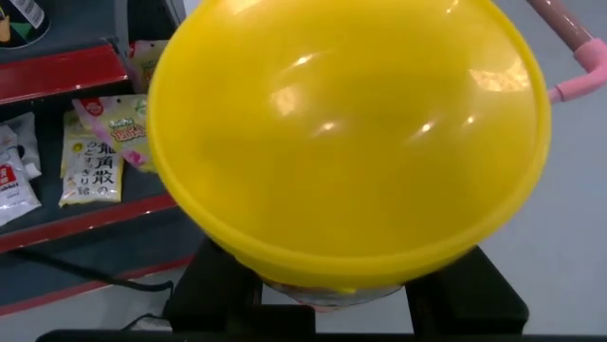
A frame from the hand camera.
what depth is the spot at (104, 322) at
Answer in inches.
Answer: ~40.0 inches.
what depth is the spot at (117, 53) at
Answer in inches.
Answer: ~14.4 inches.
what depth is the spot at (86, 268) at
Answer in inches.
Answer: ~41.4 inches.
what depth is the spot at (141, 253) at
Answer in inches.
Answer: ~42.2 inches.
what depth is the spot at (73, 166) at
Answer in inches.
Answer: ~28.4 inches.
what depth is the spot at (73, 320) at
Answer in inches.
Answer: ~40.2 inches.
